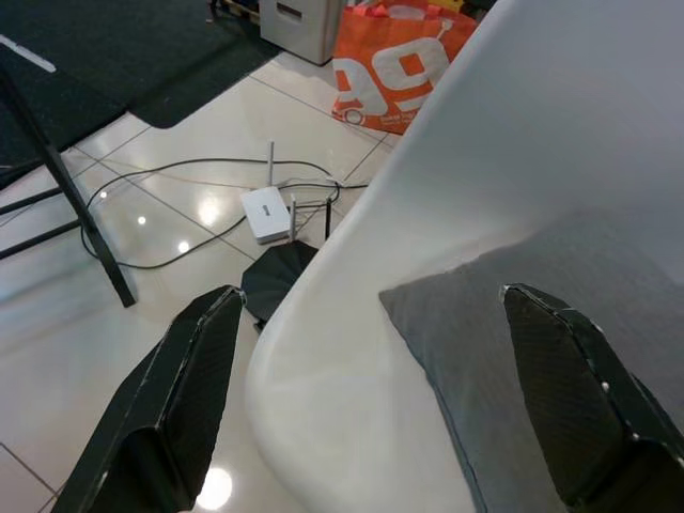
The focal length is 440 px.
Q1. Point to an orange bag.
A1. (x=395, y=59)

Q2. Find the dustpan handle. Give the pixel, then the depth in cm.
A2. not in this picture

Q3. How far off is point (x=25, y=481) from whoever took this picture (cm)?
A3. 73.7

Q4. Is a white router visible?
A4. yes

